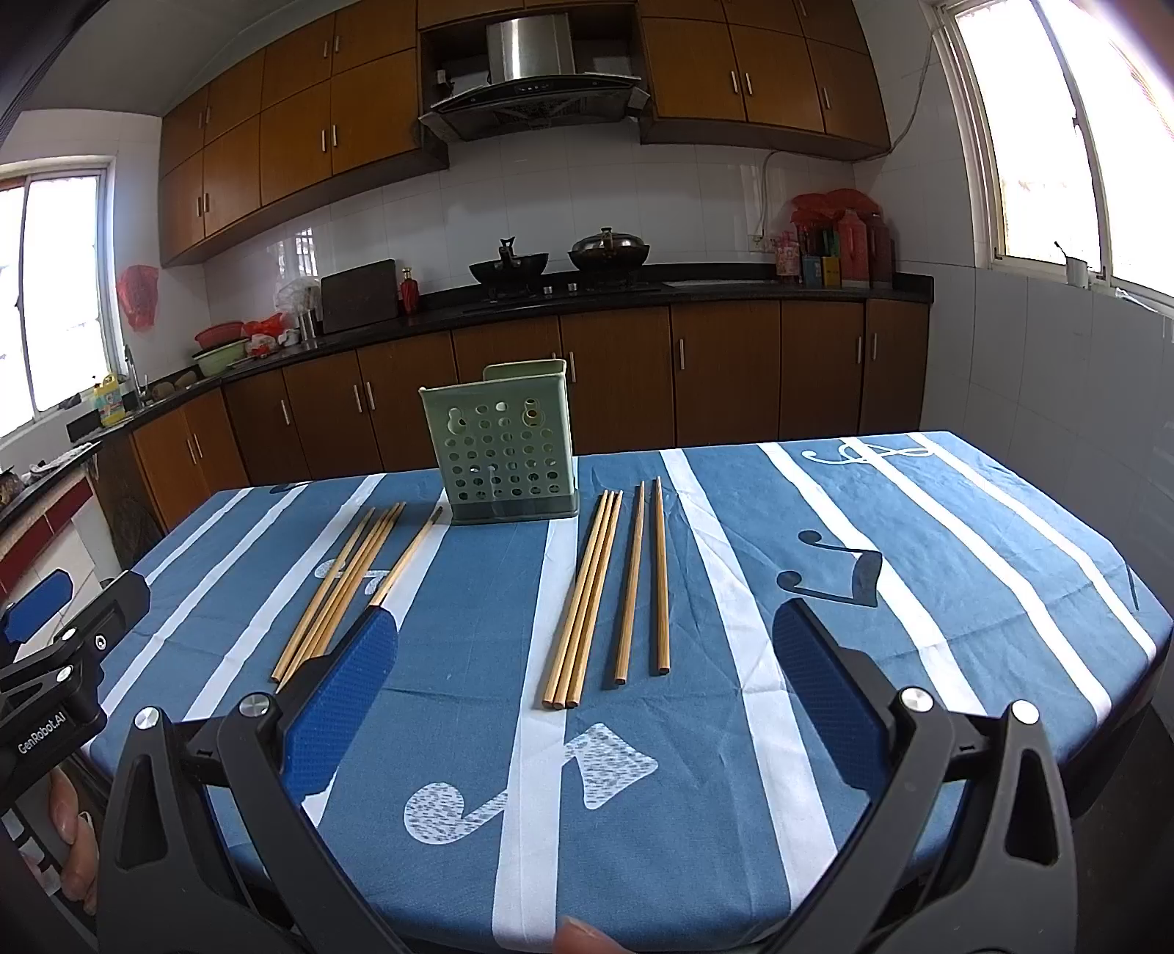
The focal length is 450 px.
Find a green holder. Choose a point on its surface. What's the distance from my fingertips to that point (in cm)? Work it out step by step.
Where the fingertips would meet: at (590, 601), depth ≈ 12.9 cm
Green holder: at (503, 459), depth ≈ 40.4 cm
Forward = object depth - fingertip depth = 40.4 - 12.9 = 27.5 cm
Right of the fingertips ≈ -7.6 cm
Down from the fingertips ≈ -5.2 cm
Distance = √(forward² + right² + down²) = √(27.5² + (-7.6)² + (-5.2)²) = 29.0 cm
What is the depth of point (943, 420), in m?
1.416
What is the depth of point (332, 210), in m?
1.663
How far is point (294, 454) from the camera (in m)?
1.592
